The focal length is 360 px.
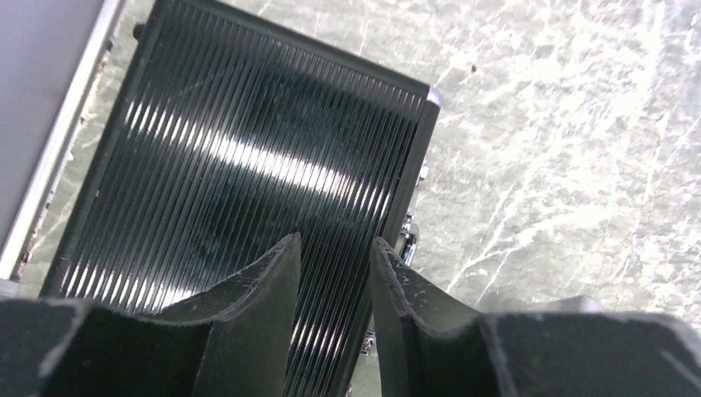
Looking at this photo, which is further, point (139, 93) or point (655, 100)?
point (655, 100)

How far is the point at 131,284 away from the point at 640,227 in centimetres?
44.8

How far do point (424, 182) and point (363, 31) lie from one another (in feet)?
0.473

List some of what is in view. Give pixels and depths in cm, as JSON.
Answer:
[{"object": "lid", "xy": [249, 165], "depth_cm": 23.4}]

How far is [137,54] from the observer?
22.5cm

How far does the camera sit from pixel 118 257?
0.725 feet

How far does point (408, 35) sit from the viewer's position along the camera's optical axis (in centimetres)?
32.0

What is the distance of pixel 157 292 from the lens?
0.223 m

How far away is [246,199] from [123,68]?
0.543 ft

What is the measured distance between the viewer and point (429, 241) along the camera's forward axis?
1.046ft

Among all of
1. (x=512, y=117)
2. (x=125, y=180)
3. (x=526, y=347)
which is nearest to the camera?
(x=526, y=347)

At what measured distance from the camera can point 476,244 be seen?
1.068 ft

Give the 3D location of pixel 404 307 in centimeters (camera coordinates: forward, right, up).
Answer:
(7.7, 1.2, -2.3)

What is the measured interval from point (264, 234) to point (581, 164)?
1.010 ft

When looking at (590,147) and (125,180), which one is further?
(590,147)

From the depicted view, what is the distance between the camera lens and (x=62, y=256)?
0.711 feet

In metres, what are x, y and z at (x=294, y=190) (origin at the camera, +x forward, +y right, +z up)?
(0.238, -0.036, 0.007)

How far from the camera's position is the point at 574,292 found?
1.117ft
